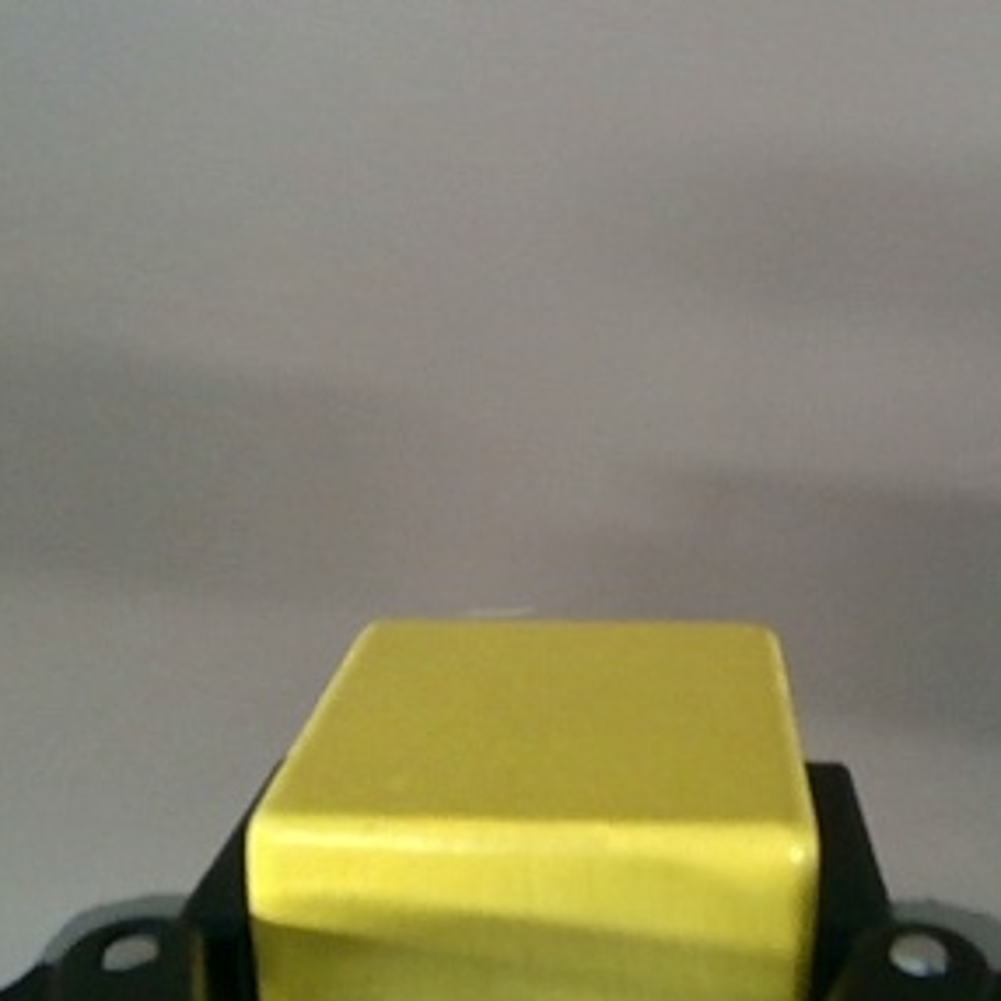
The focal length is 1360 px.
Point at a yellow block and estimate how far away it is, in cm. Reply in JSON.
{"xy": [530, 845], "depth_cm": 11.9}
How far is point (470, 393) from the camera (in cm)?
28.4
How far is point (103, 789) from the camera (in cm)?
31.7
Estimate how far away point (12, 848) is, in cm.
32.3
